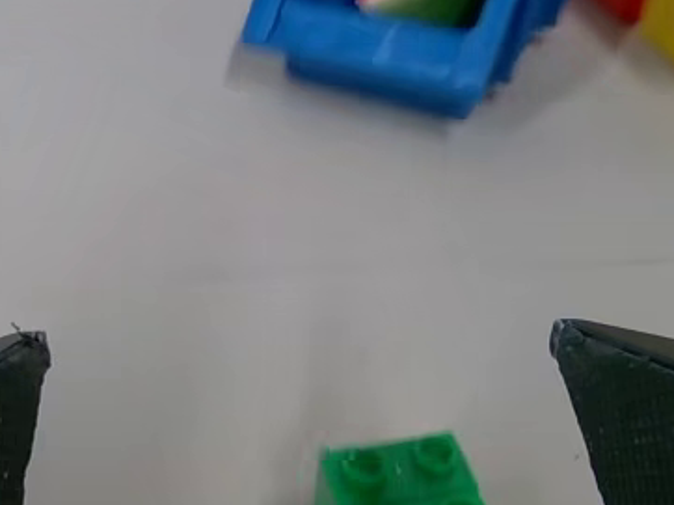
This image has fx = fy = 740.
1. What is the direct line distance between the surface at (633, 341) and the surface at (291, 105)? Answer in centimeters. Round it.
29 centimeters
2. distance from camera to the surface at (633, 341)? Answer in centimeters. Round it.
9 centimeters
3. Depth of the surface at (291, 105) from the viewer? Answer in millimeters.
366 millimeters
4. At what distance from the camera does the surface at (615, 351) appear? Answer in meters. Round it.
0.09 meters
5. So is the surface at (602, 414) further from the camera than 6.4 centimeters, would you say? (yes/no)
Yes
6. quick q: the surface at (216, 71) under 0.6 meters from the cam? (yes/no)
Yes
